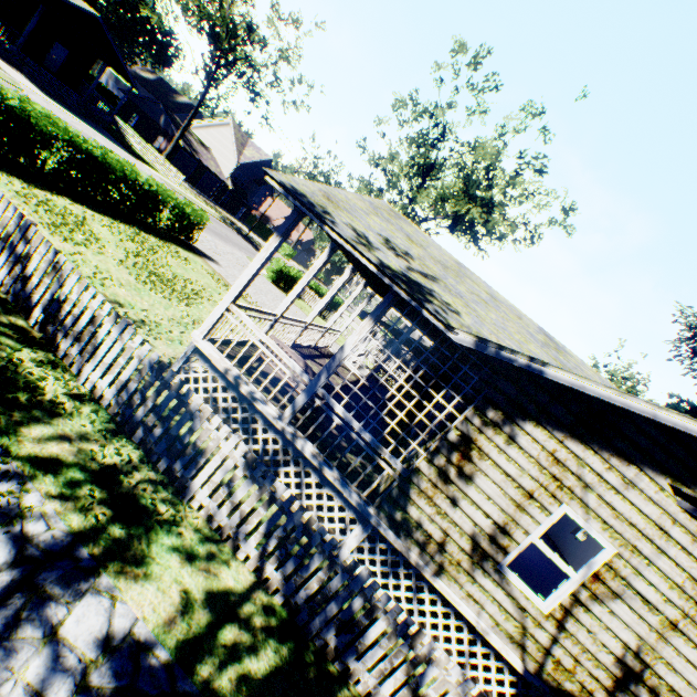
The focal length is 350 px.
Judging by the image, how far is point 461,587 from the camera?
6.17m

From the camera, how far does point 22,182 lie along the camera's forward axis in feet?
33.2

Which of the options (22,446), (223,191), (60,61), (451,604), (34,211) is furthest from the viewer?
(223,191)

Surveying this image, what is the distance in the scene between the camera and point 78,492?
421 centimetres

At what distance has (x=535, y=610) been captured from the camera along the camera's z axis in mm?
5919

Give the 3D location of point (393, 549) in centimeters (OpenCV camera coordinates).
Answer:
(107, 472, 827)

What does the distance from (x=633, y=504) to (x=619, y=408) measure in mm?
1546

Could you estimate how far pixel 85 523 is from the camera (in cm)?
398

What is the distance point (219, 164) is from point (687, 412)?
65.8 metres

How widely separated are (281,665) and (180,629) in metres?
1.34

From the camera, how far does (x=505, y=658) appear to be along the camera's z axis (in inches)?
240

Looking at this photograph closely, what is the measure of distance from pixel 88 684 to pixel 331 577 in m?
3.80

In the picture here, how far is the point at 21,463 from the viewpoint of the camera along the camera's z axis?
401cm

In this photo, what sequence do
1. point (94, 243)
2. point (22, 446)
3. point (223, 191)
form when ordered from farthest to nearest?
point (223, 191)
point (94, 243)
point (22, 446)

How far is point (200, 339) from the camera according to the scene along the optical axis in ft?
23.9

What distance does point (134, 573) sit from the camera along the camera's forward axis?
390cm

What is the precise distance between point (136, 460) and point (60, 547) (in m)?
1.61

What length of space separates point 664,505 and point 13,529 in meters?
8.54

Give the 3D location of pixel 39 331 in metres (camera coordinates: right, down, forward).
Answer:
(-4.99, -0.27, 5.74)

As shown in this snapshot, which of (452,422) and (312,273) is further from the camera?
(312,273)

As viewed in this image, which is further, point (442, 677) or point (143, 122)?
point (143, 122)

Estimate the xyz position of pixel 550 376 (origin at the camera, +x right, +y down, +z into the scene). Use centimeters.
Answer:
(313, 43, 544)

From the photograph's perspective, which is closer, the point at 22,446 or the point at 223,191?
the point at 22,446
